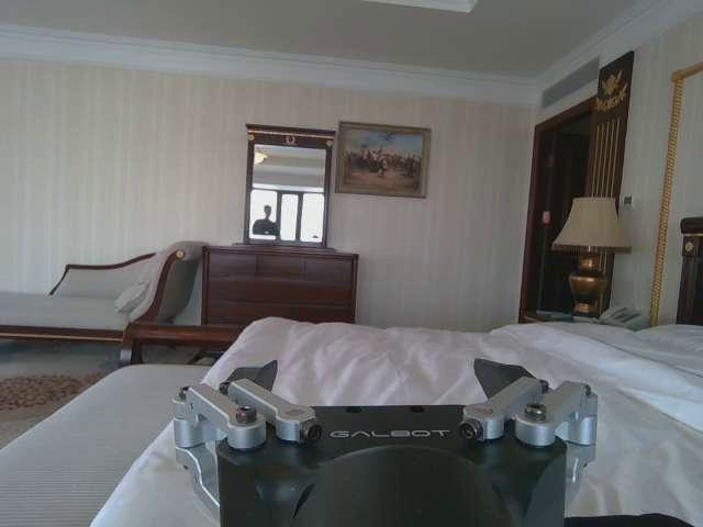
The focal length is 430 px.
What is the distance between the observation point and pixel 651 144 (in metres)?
2.503

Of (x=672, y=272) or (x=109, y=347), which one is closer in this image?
(x=672, y=272)

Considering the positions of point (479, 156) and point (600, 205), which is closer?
point (600, 205)

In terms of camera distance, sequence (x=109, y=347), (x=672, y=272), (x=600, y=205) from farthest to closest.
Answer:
(x=109, y=347) → (x=600, y=205) → (x=672, y=272)

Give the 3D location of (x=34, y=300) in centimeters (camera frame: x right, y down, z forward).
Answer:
(-234.2, 22.6, 315.8)

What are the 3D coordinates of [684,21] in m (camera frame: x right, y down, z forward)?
(1.788, -1.341, 2.331)

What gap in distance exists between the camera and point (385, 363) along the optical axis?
1.226 metres

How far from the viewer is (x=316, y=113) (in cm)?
370.1

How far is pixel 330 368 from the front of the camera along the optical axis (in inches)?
46.67

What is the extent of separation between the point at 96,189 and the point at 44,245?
0.627m

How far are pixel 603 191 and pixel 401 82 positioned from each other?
6.134ft

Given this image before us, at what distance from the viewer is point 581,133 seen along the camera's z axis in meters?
3.547

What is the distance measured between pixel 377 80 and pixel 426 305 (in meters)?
2.014

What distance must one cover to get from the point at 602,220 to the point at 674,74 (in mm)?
848

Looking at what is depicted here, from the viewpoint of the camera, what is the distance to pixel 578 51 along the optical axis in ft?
10.478

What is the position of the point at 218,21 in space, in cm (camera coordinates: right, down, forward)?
(-97.0, -178.0, 308.4)

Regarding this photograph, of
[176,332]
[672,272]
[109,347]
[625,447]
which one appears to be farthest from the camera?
[109,347]

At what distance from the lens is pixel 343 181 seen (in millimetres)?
3756

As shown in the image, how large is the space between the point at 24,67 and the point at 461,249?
153.96 inches

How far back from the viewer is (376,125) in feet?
12.290

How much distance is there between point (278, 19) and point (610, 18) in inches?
86.25

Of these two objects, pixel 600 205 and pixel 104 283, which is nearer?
pixel 600 205

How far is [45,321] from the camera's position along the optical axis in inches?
113.00
